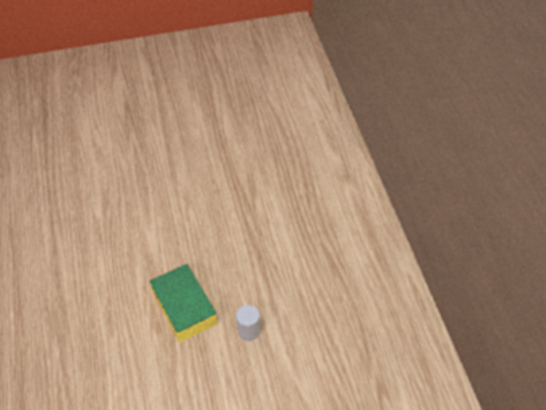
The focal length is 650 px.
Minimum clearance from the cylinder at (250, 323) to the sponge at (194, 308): 0.030m
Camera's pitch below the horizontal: 52°
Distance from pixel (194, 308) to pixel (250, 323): 0.084m
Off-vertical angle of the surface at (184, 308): 90°
